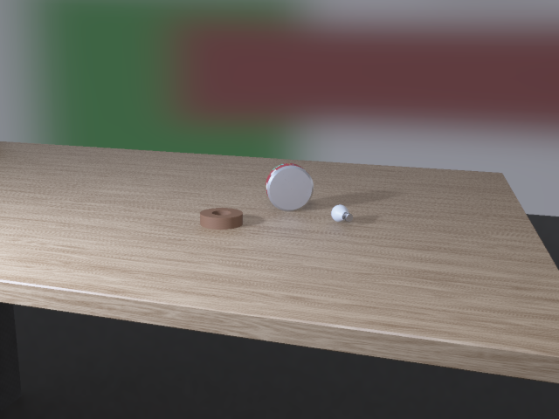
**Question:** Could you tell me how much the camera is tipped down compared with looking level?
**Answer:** 14°

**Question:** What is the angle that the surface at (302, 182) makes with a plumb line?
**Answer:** 0°

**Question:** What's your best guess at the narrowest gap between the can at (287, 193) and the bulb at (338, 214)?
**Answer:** 68 mm

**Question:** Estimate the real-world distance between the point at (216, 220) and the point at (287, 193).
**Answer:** 171 mm

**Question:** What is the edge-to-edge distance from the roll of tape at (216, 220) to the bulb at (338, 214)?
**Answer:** 151 mm

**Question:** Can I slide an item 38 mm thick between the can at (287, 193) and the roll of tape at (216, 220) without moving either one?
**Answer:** yes

